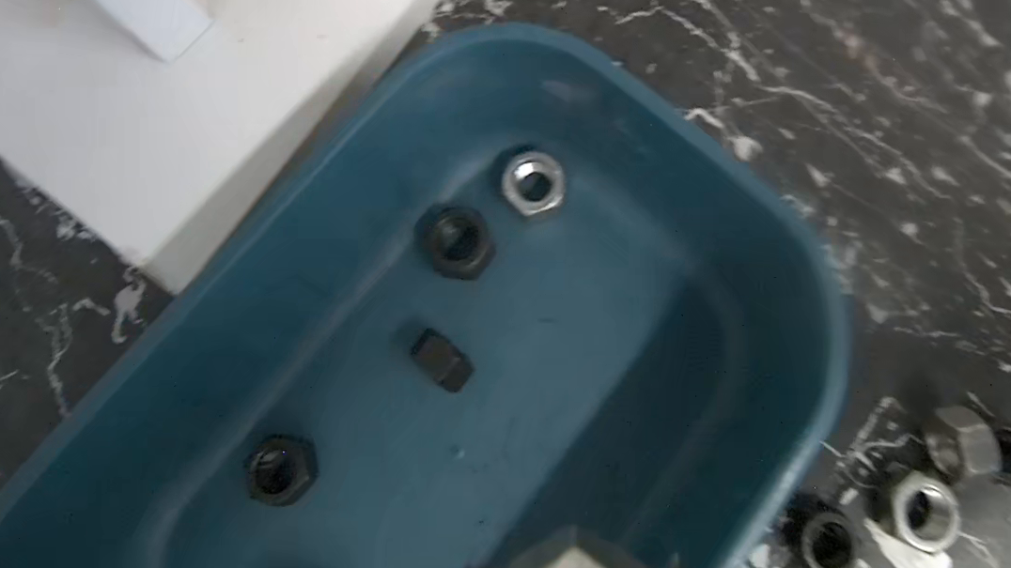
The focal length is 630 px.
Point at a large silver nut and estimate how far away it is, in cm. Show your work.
Location: (958, 437)
Opposite edges: (926, 451), (994, 434)
Apparent size = sqrt((994 - 926)^2 + (451 - 434)^2) = 70 px
Actual size: about 2.4 cm
Distance = focal length * actual size / apparent size = 630 * 2.4 / 70 = 21.6 cm
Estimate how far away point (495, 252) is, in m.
0.245
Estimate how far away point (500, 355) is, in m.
0.239
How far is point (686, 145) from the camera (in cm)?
19.4
